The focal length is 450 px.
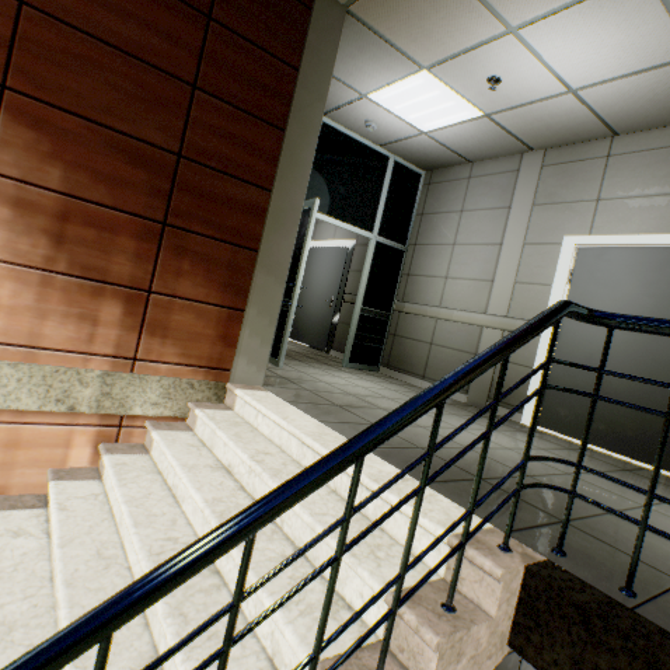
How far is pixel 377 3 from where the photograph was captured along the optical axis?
3.61 metres

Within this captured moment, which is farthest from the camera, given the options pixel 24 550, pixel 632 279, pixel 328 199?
pixel 328 199

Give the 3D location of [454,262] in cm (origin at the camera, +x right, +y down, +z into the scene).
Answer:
(172, -103, 625)

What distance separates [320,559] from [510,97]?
15.0 ft

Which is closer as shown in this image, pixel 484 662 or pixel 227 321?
pixel 484 662

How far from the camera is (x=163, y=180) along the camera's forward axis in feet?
10.7

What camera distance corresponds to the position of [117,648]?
1795 mm

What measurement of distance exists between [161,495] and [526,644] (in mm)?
2052

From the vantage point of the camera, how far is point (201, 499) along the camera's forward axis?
2.38 metres

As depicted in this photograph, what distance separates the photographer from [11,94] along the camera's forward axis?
275cm

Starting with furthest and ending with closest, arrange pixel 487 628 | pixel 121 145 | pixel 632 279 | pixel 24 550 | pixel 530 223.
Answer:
pixel 530 223 → pixel 632 279 → pixel 121 145 → pixel 24 550 → pixel 487 628

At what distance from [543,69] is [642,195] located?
1650mm

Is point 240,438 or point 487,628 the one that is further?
point 240,438

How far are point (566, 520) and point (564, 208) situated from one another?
4319 mm

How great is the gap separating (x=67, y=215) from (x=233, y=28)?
181cm

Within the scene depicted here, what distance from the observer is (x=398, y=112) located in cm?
535

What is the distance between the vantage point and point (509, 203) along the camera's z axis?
5.64 meters

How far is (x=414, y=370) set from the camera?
21.6ft

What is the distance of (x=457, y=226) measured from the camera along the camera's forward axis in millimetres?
6322

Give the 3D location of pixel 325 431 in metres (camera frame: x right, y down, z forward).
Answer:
(-0.05, 0.61, 2.87)

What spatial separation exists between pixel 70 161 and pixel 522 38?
3549mm

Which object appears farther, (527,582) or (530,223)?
(530,223)

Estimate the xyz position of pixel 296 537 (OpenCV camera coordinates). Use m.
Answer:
(-0.17, 0.94, 2.12)
